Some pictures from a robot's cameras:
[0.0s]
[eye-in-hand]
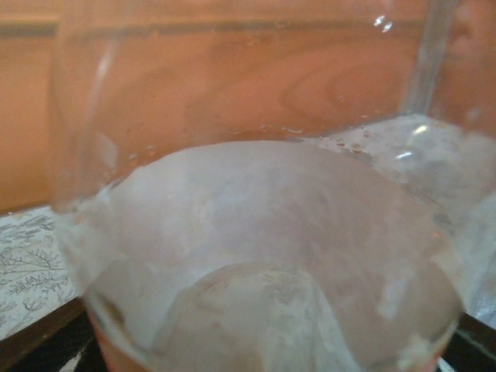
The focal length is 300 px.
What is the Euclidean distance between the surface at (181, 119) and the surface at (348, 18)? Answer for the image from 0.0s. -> About 0.338 meters.
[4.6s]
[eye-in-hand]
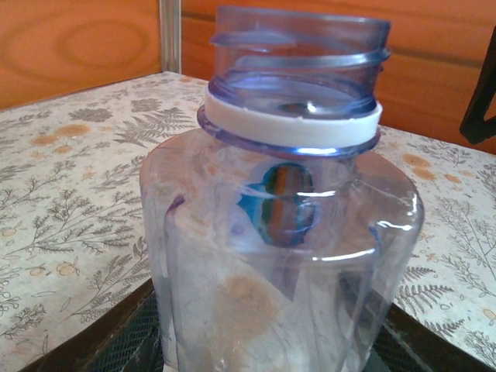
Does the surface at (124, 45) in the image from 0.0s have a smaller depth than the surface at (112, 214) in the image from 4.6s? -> Nope.
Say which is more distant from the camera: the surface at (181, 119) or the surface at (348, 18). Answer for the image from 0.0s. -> The surface at (348, 18).
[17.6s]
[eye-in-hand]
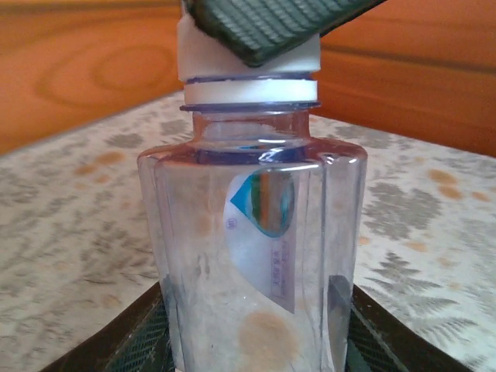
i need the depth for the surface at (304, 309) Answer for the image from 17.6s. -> About 0.071 meters.
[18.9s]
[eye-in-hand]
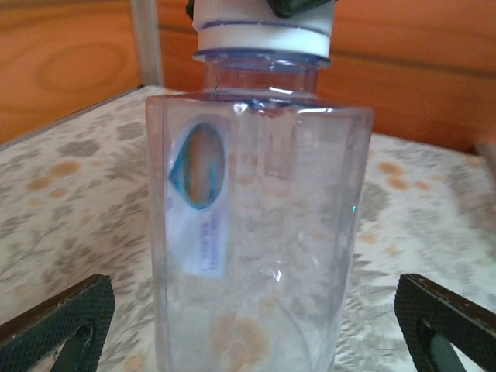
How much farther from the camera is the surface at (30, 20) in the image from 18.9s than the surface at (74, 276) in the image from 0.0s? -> 0.239 meters.
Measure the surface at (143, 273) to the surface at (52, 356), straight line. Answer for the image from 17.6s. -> About 0.086 meters.
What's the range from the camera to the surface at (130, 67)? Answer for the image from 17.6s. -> About 0.627 meters.
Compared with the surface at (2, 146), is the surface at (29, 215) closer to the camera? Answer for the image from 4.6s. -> Yep.
